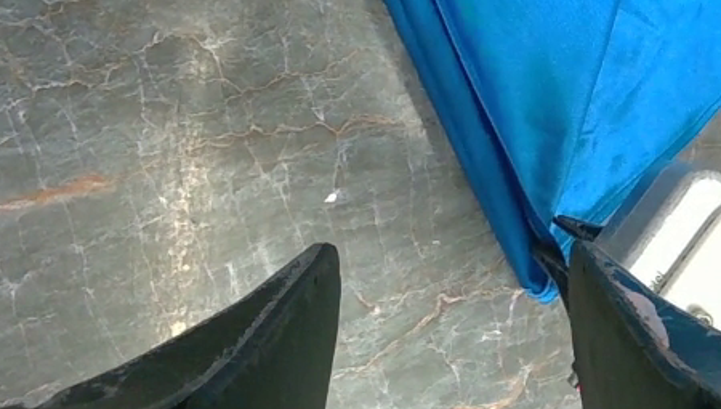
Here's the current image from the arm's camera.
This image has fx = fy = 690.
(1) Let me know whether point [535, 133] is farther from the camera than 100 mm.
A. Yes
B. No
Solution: A. Yes
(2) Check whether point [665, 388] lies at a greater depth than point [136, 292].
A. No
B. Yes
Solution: A. No
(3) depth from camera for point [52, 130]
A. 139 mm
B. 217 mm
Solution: B. 217 mm
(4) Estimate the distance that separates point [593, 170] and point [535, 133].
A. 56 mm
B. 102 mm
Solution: A. 56 mm
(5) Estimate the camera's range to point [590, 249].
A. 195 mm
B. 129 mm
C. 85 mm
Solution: B. 129 mm
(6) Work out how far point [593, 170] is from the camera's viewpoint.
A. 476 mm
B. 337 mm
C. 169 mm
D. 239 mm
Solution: B. 337 mm
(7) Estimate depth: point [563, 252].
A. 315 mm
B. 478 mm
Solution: A. 315 mm
